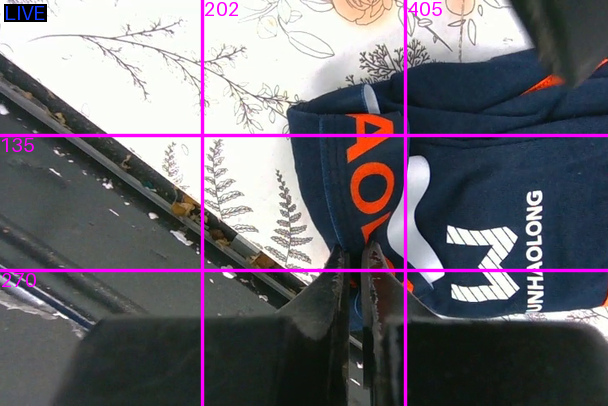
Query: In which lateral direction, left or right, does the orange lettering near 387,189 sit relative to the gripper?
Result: right
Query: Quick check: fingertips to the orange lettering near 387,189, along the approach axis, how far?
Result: about 0.9 cm
